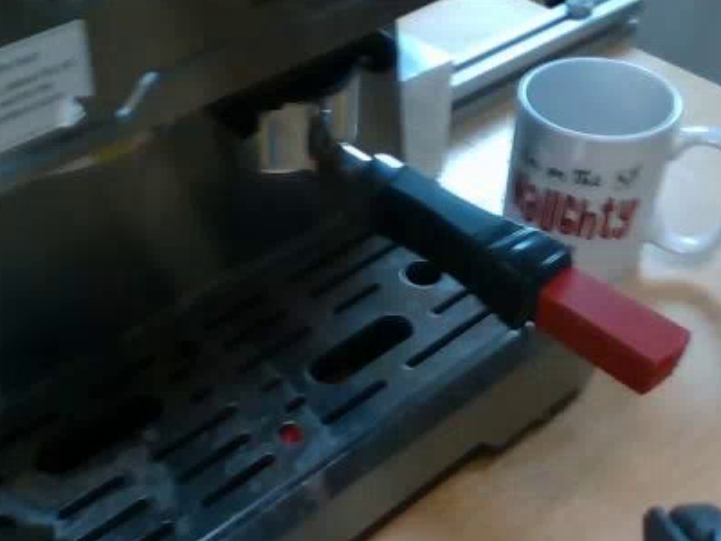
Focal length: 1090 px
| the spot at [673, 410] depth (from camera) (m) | 0.52 |
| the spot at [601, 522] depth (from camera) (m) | 0.47 |
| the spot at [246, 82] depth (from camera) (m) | 0.30 |
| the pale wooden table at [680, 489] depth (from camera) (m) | 0.49 |
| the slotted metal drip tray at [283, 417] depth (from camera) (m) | 0.44 |
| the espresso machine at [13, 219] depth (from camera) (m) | 0.41 |
